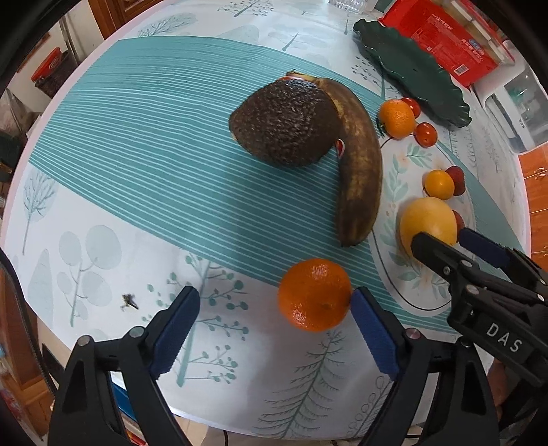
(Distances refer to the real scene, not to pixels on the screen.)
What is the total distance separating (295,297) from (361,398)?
14.4 centimetres

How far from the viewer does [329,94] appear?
13.9 centimetres

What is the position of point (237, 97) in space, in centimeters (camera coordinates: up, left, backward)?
(12.0, 3.1, -15.9)

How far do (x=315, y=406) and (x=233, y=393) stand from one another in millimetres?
73

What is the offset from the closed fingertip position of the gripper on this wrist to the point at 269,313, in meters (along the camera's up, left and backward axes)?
(-0.022, 0.002, -0.010)

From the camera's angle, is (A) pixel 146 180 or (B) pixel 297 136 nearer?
(B) pixel 297 136

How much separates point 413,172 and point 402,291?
120 millimetres

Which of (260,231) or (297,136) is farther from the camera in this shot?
(260,231)

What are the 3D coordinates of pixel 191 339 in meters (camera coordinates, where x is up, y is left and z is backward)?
(-0.077, 0.059, -0.130)

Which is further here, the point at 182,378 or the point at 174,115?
the point at 174,115

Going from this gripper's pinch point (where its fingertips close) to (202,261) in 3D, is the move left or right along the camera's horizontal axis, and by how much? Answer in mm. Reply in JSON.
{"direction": "left", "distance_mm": 48}

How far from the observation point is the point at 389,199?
0.546 ft

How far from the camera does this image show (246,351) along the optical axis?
13.5cm

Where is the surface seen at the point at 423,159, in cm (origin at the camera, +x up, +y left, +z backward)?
(8.2, -17.0, -18.2)

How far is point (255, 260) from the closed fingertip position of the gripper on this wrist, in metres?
0.024

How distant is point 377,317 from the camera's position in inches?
3.09

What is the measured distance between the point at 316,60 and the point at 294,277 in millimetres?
237

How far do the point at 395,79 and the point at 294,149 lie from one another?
21.6 cm

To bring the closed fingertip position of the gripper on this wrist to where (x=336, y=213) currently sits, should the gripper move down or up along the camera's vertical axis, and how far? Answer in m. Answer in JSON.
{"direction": "up", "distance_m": 0.048}

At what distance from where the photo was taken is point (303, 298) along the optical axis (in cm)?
11.0

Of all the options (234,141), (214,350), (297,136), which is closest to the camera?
(297,136)

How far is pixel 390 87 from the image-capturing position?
193mm

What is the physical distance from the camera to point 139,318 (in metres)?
0.126

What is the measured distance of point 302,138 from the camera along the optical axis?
0.359 feet

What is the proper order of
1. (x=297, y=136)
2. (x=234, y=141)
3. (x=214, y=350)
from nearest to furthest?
(x=297, y=136)
(x=214, y=350)
(x=234, y=141)

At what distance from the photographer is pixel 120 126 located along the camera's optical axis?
14.0cm

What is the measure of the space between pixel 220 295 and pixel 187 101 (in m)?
0.166
